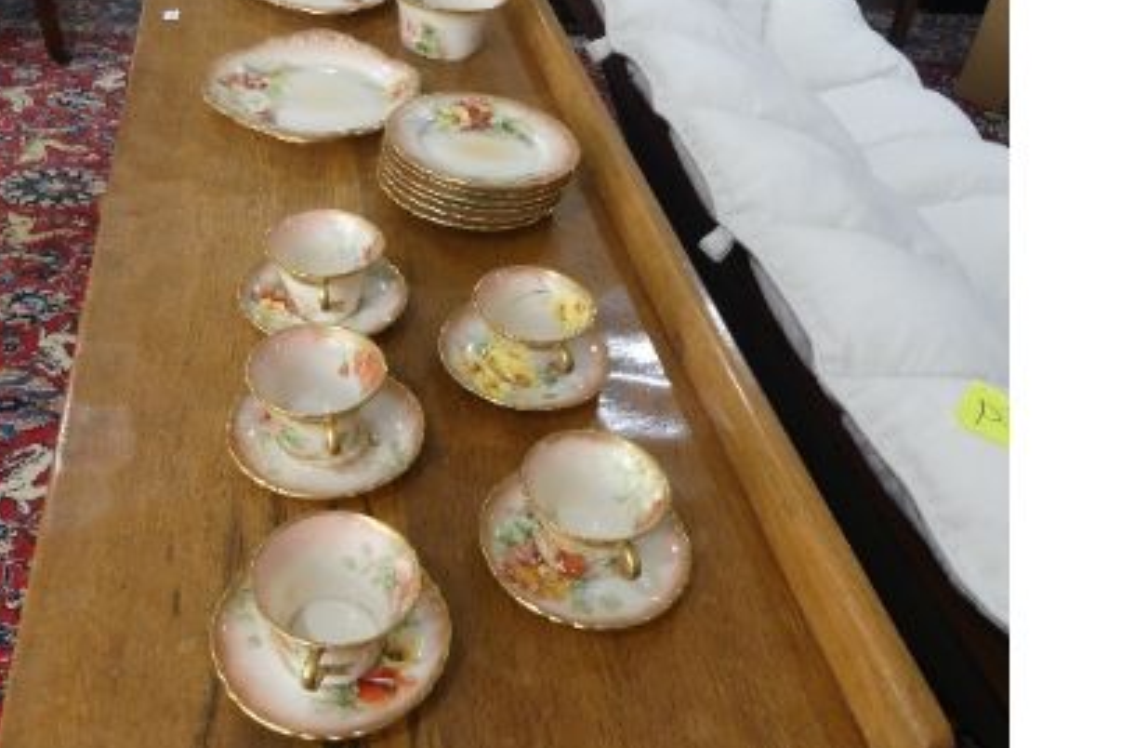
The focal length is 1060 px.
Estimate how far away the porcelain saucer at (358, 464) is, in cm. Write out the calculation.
Opposite edges: (228, 451), (426, 430)
Physical size: about 14.6 cm
Apparent size = sqrt((426 - 228)^2 + (451 - 430)^2) = 199 px
Depth = focal length * physical size / apparent size = 1060 * 14.6 / 199 = 77.8 cm
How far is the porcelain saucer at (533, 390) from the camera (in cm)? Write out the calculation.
Opposite edges: (437, 345), (606, 381)
Physical size: about 14.2 cm
Apparent size = sqrt((606 - 437)^2 + (381 - 345)^2) = 173 px
Depth = focal length * physical size / apparent size = 1060 * 14.2 / 173 = 87.0 cm
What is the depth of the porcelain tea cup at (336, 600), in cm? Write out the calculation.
Opposite edges: (334, 510), (334, 690)
Physical size: about 11.4 cm
Apparent size = 690 - 510 = 180 px
Depth = focal length * physical size / apparent size = 1060 * 11.4 / 180 = 67.1 cm
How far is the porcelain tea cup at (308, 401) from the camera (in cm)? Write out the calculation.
Opposite edges: (245, 378), (389, 378)
Physical size: about 10.9 cm
Apparent size = 389 - 245 = 144 px
Depth = focal length * physical size / apparent size = 1060 * 10.9 / 144 = 80.2 cm
